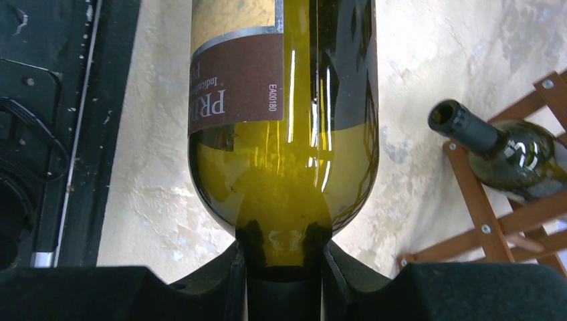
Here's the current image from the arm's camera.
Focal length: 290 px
distance camera to the point at (x=325, y=95) (centimetres) = 8.7
the point at (x=369, y=22) compared to the point at (x=424, y=218), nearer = point at (x=369, y=22)
depth to the point at (x=409, y=199) (centimetres) = 35.6
viewer distance to the point at (x=37, y=221) (centimetres) = 20.9
distance camera to the point at (x=228, y=70) (centimetres) = 8.6
